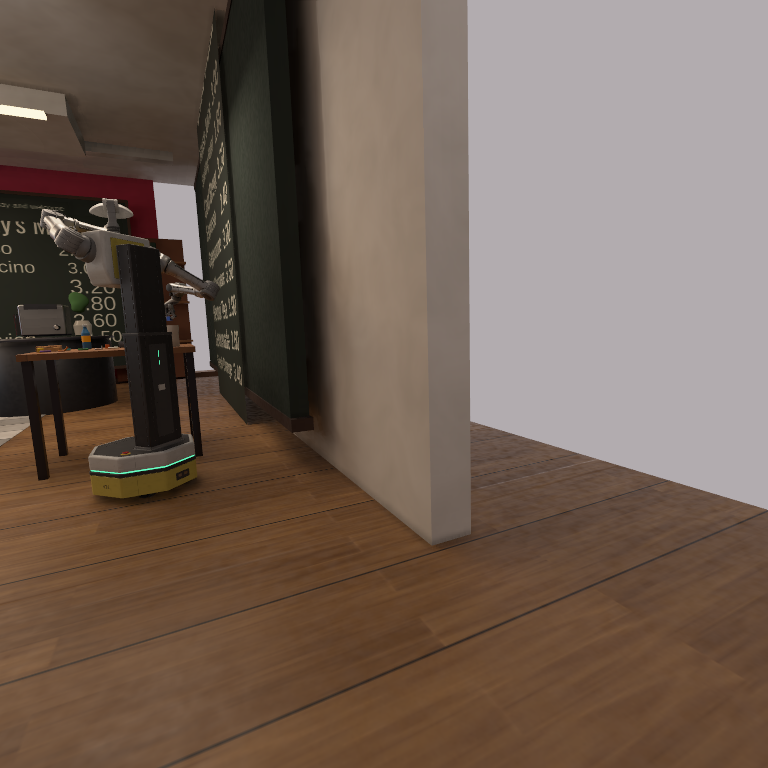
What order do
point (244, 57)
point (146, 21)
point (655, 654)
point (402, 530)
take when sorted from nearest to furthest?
point (655, 654), point (402, 530), point (244, 57), point (146, 21)

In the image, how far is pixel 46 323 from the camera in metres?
5.272

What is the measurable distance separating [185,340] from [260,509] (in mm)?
6651

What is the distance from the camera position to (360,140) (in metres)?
2.052

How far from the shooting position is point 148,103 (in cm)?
514.6

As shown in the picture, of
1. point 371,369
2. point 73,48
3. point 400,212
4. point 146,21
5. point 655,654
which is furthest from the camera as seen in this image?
point 73,48

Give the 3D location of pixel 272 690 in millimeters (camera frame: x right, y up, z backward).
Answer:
(-283, -779, -1108)

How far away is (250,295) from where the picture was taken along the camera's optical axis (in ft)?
11.687

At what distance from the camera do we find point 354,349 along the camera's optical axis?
235.3 cm

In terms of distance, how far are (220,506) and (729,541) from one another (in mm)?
2298

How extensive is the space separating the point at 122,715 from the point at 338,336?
6.188 ft

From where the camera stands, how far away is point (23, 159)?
6657mm

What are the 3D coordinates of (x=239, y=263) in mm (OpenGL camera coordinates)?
(-1297, 1081, -3910)

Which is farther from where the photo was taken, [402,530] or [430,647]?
[402,530]

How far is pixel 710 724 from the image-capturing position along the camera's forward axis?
976 mm

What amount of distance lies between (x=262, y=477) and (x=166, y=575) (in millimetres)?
1053

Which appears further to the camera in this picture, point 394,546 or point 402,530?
point 402,530

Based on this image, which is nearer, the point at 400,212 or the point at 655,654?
the point at 655,654

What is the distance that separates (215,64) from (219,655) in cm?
459.9

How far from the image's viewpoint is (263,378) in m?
3.385

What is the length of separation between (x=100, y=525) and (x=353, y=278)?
5.675 ft

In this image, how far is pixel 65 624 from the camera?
4.550 ft

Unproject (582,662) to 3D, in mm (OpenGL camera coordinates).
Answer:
(530, -744, -1164)
